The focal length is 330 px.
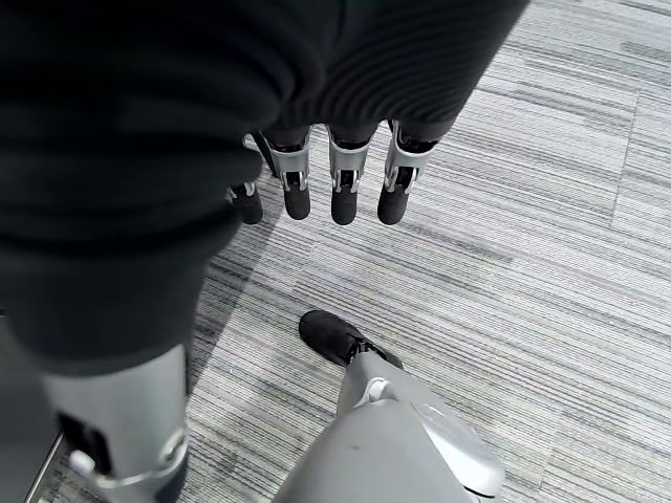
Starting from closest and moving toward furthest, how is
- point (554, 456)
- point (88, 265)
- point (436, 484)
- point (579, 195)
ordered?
point (88, 265), point (436, 484), point (554, 456), point (579, 195)

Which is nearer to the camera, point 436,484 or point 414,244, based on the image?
point 436,484

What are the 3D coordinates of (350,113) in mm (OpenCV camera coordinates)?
(8, -41, 87)

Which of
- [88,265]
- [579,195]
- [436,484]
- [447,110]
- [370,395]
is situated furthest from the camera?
[579,195]

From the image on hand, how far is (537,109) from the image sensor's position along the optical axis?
61.0 cm

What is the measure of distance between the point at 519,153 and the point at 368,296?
0.375m

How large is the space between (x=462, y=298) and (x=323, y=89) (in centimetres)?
52.2

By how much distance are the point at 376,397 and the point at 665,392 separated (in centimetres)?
50.7

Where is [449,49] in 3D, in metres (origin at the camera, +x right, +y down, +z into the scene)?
(0.027, -0.046, 0.069)

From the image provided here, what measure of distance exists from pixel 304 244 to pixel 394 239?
0.527 feet

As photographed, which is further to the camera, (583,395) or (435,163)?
(435,163)

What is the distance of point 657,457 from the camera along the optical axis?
1.458 ft

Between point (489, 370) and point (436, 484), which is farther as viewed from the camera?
point (489, 370)

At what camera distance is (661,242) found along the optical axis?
0.517m

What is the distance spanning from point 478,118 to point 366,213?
0.281m

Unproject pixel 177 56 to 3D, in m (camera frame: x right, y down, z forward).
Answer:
(-0.021, -0.031, 0.049)

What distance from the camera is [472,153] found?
604 millimetres

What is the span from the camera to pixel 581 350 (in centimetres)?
49.3

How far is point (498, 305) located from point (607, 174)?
0.301m

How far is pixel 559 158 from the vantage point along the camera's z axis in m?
0.578

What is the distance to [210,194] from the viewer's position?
0.205 ft

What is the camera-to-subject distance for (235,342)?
562 millimetres

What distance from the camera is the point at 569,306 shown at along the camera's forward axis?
51.1 centimetres
